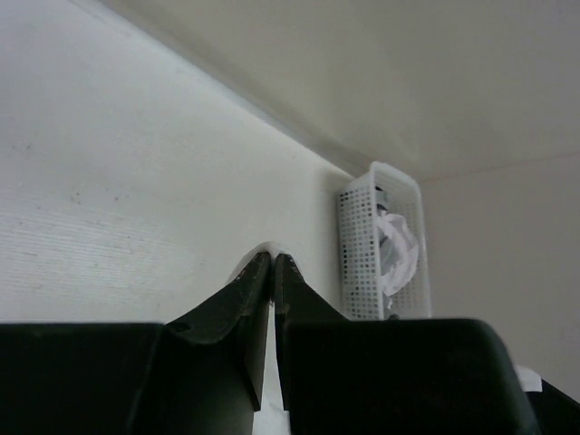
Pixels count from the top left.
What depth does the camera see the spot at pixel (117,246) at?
15.2 inches, roughly.
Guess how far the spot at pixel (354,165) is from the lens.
Around 31.3 inches.
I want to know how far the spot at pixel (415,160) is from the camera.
31.0 inches.
